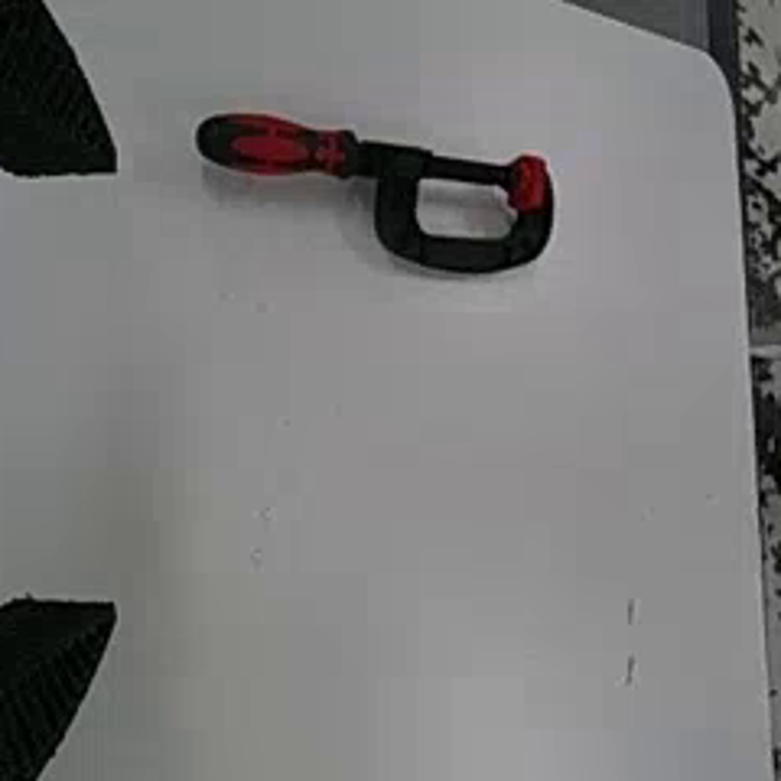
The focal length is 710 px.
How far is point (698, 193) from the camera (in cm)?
50.5
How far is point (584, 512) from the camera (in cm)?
43.4
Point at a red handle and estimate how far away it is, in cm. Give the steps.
Position in the image: (248, 141)
Edge pixels: (199, 142), (358, 148)
Size in pixels = √((358 - 199)² + (148 - 142)²) = 159 px
Physical size ≈ 7.5 cm
Distance = focal length × physical size / size in pixels = 710 × 7.5 / 159 = 33.5 cm
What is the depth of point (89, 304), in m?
0.306
